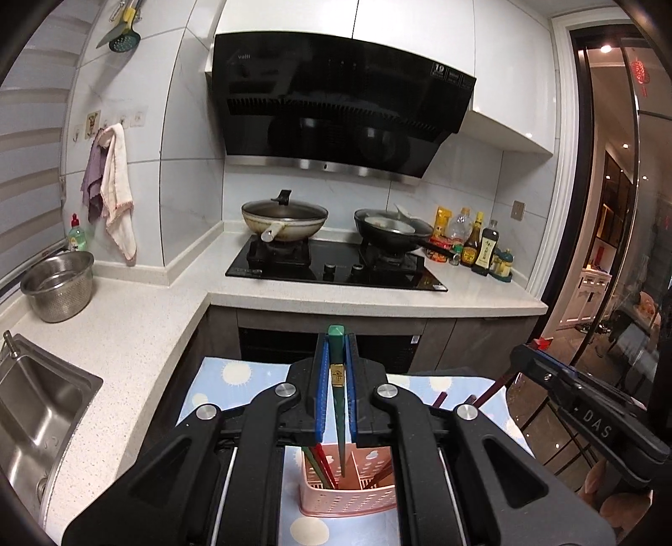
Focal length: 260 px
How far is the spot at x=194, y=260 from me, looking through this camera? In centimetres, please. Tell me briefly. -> Close to 81.7 cm.
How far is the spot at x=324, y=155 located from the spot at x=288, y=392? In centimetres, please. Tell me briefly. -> Roughly 108.3 cm in a straight line.
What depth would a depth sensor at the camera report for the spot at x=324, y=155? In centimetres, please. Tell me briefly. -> The depth is 101.7 cm.
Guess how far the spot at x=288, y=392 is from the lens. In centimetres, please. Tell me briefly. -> Roughly 7.7 cm.
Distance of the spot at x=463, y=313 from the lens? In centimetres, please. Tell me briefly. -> The camera is 78.8 cm from the spot at x=463, y=313.
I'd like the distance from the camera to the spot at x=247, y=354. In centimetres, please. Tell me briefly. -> About 77.8 cm from the camera.
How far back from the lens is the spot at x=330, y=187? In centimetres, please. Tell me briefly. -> The camera is 115.4 cm from the spot at x=330, y=187.
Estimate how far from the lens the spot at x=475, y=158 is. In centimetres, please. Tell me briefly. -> The spot at x=475, y=158 sits about 115.8 cm away.
